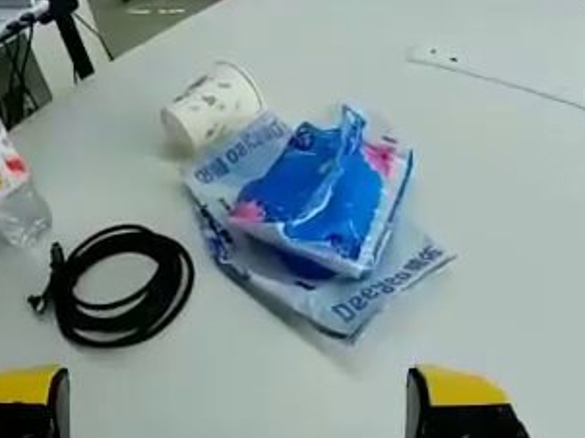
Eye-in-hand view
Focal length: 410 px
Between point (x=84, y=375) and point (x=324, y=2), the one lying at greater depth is point (x=324, y=2).
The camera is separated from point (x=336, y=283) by 25.7 cm.
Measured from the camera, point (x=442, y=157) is 34.9 cm away.
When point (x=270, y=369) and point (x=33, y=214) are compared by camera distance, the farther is point (x=33, y=214).
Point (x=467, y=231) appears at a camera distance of 28.9 cm.
